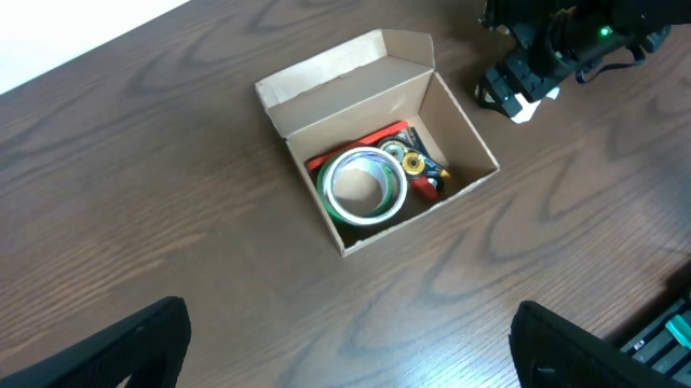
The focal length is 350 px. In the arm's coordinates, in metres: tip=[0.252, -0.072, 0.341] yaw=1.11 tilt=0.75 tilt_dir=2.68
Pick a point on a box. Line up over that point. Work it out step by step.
Box: pixel (368, 85)
Going straight down, the gripper lands at: (346, 304)
Gap right in the image ≈ 0.026 m
Gap up in the image ≈ 0.256 m
Image right, in the arm's axes = (cos(yaw), sin(yaw)) = (cos(1.11), sin(1.11)) = (0.445, 0.896)
Image up, in the arm's axes = (-sin(yaw), cos(yaw)) = (-0.896, 0.445)
Move = gap right × image right + gap up × image up = 0.026 × (0.445, 0.896) + 0.256 × (-0.896, 0.445) = (-0.218, 0.137) m
New position = tip + move = (0.252, -0.072) + (-0.218, 0.137) = (0.034, 0.065) m
Length of the move = √((-0.218)² + 0.137²) = 0.257 m
Lined up to begin with (within 0.02 m)? 0.257 ≥ 0.02, so no
